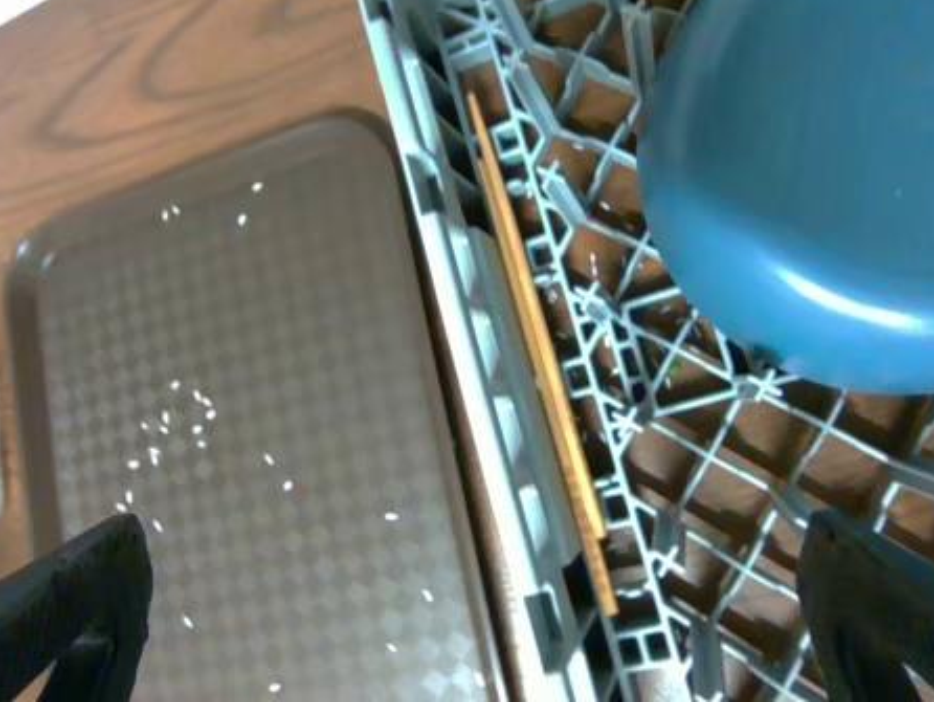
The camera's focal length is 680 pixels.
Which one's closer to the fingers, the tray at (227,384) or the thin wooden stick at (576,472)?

Closer one's the thin wooden stick.

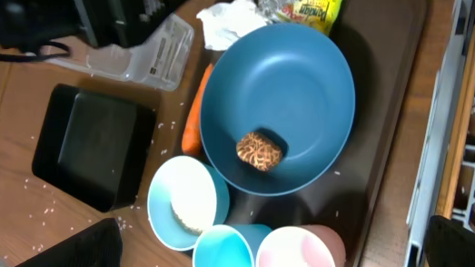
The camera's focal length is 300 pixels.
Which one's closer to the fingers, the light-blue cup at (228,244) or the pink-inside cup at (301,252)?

Closer one's the pink-inside cup.

